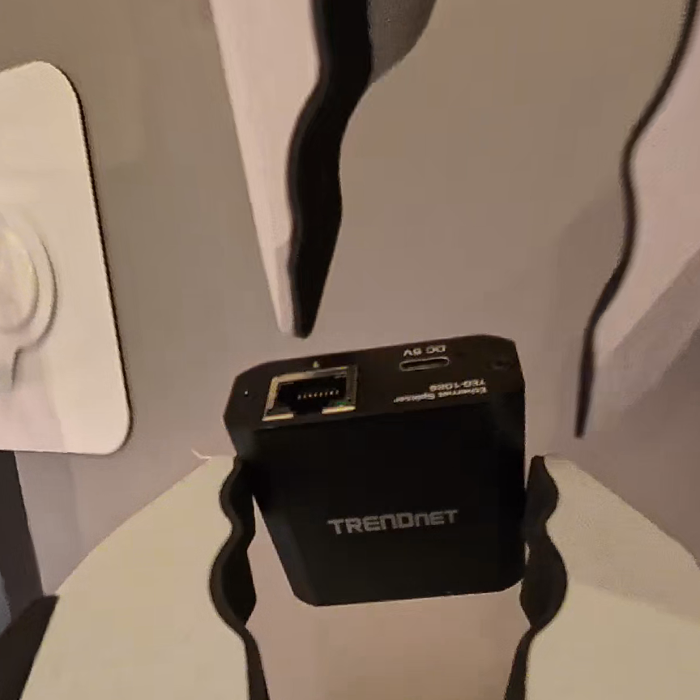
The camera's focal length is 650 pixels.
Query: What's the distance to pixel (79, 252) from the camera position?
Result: Estimated at 17.1 inches.
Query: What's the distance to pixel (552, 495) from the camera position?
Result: Estimated at 4.2 inches.
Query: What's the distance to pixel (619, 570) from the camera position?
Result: Estimated at 3.4 inches.
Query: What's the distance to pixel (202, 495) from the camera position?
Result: Estimated at 4.3 inches.
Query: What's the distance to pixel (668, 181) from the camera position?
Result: Estimated at 3.6 inches.
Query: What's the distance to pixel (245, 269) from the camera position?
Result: Estimated at 15.1 inches.
